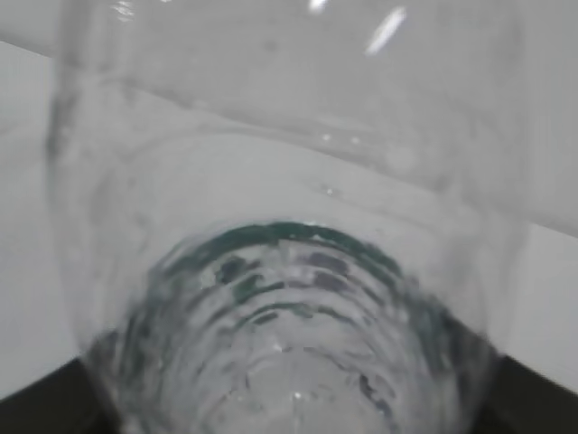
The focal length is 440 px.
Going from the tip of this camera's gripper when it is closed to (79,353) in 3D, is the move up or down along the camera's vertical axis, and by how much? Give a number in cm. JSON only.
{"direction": "down", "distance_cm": 7.0}

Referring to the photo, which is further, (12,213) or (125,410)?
(12,213)

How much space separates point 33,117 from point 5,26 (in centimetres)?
16.8

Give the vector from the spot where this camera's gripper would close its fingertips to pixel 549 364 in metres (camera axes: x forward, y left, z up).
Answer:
(0.186, -0.179, -0.087)

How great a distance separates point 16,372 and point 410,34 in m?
0.388

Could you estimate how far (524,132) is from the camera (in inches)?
16.29

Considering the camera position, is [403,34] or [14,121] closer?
[403,34]

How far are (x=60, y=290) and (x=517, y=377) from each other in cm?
31.5

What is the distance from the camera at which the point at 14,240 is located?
0.350 meters

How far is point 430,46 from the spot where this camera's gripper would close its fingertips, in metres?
0.338

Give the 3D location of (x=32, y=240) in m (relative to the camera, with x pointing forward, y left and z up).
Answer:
(0.352, 0.204, -0.031)

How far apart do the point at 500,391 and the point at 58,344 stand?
0.284m

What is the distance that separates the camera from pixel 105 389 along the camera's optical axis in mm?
70

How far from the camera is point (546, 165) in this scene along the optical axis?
42.2 cm

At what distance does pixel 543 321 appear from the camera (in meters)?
0.338

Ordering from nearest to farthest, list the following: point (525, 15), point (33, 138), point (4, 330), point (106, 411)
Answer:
point (106, 411) → point (4, 330) → point (525, 15) → point (33, 138)

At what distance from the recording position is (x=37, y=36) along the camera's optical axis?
563mm

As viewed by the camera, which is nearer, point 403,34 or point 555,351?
point 555,351

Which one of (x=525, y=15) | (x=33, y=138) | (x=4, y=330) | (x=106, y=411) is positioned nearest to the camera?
(x=106, y=411)

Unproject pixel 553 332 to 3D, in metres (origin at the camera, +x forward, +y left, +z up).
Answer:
(0.331, -0.194, -0.097)

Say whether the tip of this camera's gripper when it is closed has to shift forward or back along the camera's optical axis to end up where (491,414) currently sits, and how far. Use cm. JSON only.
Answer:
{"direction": "back", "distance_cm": 5.9}

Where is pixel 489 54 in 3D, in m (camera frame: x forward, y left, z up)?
(0.384, -0.171, 0.125)

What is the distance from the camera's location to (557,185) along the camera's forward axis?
42.8 cm

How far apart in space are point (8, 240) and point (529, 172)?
46.2 cm

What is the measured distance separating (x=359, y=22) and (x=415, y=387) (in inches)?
14.57

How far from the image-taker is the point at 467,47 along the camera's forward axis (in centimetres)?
38.6

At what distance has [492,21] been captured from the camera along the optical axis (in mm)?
376
